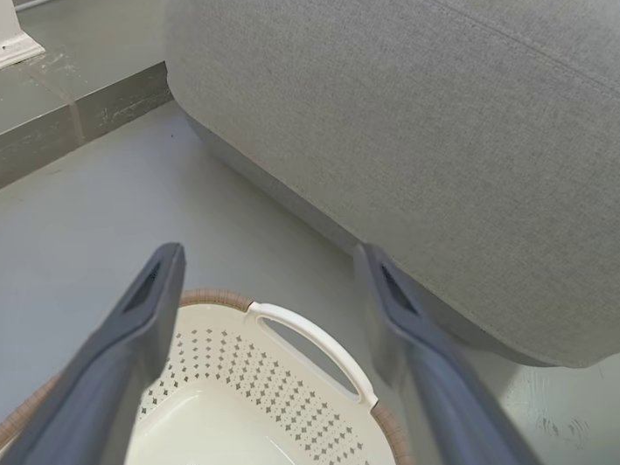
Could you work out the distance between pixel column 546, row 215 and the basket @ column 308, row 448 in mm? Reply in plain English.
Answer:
Estimated: 272 mm.
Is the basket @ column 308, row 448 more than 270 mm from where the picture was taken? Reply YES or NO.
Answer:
YES
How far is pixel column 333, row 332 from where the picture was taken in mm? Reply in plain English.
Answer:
482 mm, roughly.
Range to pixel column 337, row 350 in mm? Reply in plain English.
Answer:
Depth: 293 mm.
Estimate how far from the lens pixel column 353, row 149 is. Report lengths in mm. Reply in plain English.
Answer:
Maybe 369 mm.
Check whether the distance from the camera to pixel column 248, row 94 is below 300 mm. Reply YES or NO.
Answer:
NO
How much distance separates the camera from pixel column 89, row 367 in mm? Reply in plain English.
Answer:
Somewhere near 68 mm.
